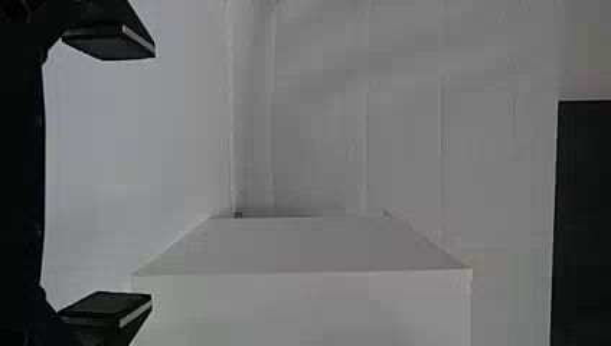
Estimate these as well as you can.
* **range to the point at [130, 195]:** 14.7 inches.
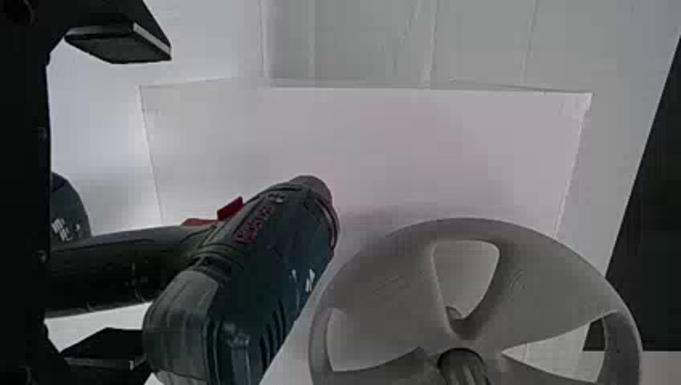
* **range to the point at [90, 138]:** 14.9 inches.
